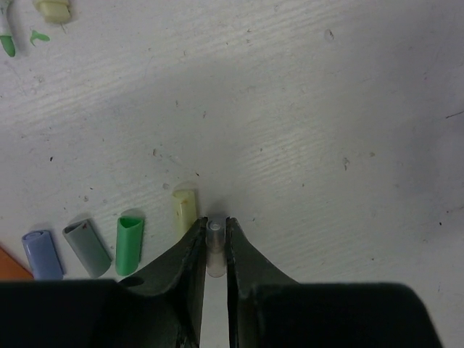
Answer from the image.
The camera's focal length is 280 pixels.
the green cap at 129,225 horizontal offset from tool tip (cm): left by 4.8
